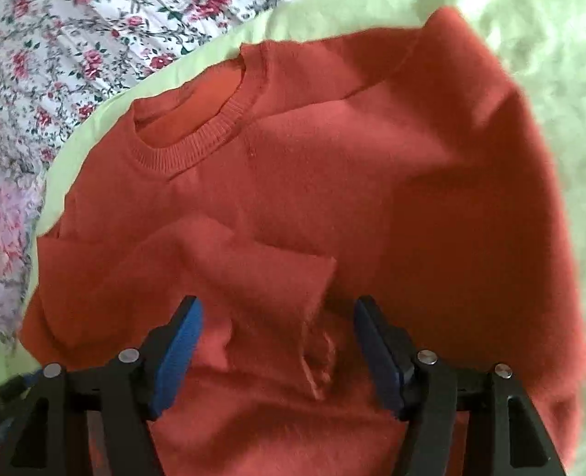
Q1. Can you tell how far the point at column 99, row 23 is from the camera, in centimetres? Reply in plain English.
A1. The estimated depth of the point at column 99, row 23 from the camera is 17.4 centimetres.

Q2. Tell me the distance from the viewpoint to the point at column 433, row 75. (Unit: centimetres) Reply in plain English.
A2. The distance between the lens and the point at column 433, row 75 is 12.0 centimetres.

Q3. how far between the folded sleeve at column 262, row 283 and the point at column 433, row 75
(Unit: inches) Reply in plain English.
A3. The distance of the folded sleeve at column 262, row 283 from the point at column 433, row 75 is about 5.6 inches.

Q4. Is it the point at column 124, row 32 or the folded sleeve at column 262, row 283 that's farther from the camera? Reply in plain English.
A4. Measured from the camera, the farther of the point at column 124, row 32 and the folded sleeve at column 262, row 283 is the point at column 124, row 32.

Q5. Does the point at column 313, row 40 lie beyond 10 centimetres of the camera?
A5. Yep

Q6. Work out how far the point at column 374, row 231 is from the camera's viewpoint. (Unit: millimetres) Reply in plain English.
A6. The camera sees the point at column 374, row 231 at a depth of 127 millimetres.

